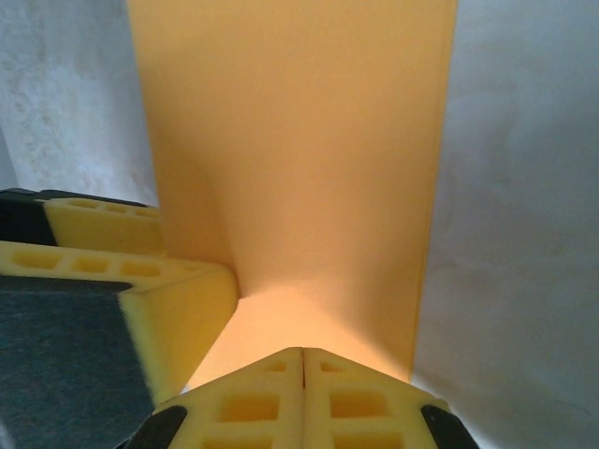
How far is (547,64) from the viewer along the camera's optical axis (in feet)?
0.18

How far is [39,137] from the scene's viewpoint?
0.34 meters

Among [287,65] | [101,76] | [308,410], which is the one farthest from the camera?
[101,76]

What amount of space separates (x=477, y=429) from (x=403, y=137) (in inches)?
2.67

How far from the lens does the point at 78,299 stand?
78 millimetres

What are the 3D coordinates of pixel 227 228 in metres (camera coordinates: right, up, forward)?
(-0.023, 0.000, 0.120)

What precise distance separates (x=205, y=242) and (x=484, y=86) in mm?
95

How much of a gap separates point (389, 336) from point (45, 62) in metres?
0.30

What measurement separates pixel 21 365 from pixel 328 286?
0.07 meters

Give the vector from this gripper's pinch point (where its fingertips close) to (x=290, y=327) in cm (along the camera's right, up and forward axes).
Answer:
(-0.4, 0.3, 2.6)

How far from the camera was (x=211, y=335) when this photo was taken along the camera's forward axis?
10.7 centimetres

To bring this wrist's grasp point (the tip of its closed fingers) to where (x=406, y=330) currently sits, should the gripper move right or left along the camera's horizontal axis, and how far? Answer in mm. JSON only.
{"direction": "right", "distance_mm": 26}

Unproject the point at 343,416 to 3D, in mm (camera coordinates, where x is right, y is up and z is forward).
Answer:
(9, -38, 73)

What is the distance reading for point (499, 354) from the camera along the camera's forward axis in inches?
2.93

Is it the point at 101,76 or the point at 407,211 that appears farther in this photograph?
the point at 101,76

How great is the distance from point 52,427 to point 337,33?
0.11m

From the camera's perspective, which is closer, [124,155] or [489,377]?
[489,377]

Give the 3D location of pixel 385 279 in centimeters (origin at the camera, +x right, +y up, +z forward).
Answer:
(2.1, -1.2, 9.0)

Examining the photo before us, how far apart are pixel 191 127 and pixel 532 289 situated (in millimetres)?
93

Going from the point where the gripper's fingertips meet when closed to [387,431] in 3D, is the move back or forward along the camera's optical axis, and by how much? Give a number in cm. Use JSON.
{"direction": "back", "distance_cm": 3.5}

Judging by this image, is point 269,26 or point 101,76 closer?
point 269,26

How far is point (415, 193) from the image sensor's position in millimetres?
78

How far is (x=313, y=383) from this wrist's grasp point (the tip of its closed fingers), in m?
0.02

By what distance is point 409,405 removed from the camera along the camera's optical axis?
64 millimetres

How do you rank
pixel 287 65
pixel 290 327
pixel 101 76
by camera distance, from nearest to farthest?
pixel 287 65 → pixel 290 327 → pixel 101 76

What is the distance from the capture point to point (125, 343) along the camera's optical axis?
84mm

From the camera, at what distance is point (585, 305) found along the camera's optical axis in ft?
0.20
